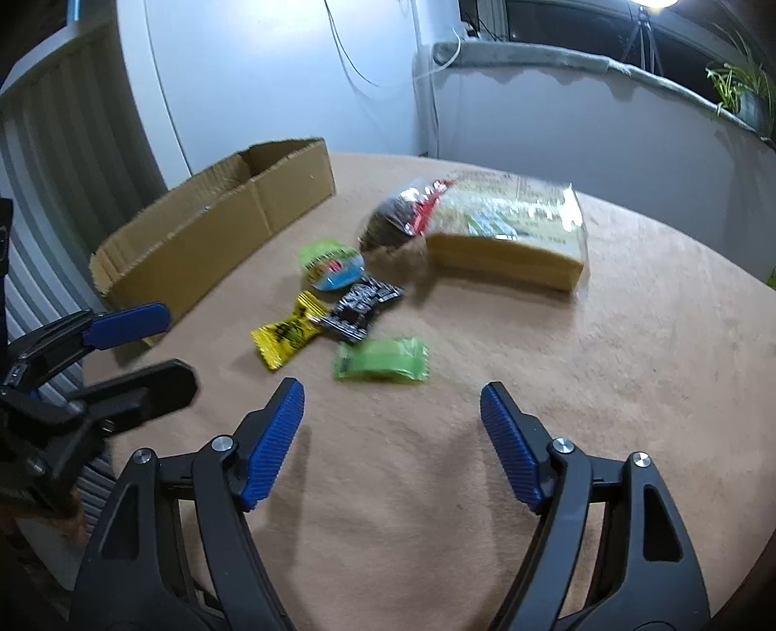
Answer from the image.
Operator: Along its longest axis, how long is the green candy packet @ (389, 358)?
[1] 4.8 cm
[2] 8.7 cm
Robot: [1] 4.8 cm
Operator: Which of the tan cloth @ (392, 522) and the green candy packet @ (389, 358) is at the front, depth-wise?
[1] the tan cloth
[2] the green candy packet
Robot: [1] the tan cloth
